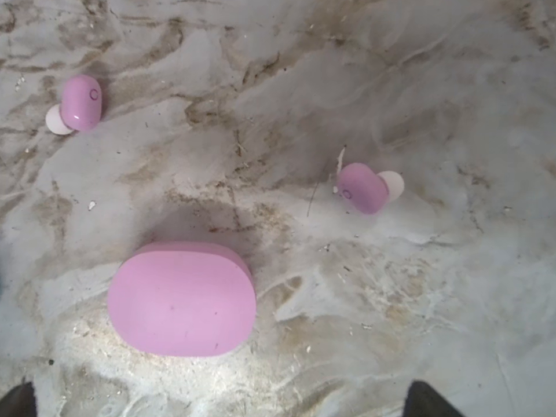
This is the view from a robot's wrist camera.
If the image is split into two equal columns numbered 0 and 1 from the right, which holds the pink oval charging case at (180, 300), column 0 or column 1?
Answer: Column 1
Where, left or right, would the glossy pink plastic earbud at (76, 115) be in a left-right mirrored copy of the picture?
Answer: Right
